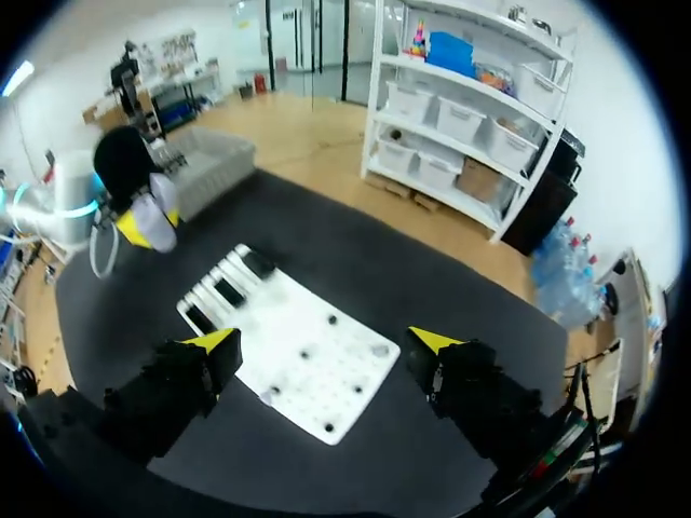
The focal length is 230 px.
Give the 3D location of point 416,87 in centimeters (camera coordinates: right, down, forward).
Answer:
(52.1, -100.5, 106.4)

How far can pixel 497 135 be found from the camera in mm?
879

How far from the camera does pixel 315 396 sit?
0.767ft

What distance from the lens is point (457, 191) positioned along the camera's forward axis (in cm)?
144.8

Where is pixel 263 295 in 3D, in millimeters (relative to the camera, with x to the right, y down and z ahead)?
(-97, 63, 315)

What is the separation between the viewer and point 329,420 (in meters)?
0.216

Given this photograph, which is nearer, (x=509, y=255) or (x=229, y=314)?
(x=229, y=314)

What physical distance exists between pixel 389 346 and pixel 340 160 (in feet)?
6.205

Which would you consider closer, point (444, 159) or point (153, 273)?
point (153, 273)

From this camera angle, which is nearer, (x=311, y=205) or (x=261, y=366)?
(x=261, y=366)

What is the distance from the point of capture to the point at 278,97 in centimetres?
317.6

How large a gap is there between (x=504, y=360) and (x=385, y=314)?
226mm

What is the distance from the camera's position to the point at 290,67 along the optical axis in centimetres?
300.6

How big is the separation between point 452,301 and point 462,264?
0.277 feet

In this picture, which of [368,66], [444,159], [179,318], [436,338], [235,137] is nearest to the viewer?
[436,338]

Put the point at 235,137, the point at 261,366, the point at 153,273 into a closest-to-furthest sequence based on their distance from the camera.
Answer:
1. the point at 261,366
2. the point at 153,273
3. the point at 235,137

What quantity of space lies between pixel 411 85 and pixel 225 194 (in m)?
1.342

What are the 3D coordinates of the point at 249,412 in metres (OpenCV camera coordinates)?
(-0.102, 0.202, 0.220)

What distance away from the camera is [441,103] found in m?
0.993

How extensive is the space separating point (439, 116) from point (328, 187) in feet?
3.129

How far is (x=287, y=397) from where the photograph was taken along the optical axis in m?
0.231

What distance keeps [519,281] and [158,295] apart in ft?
6.070

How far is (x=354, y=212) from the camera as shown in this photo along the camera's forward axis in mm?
436
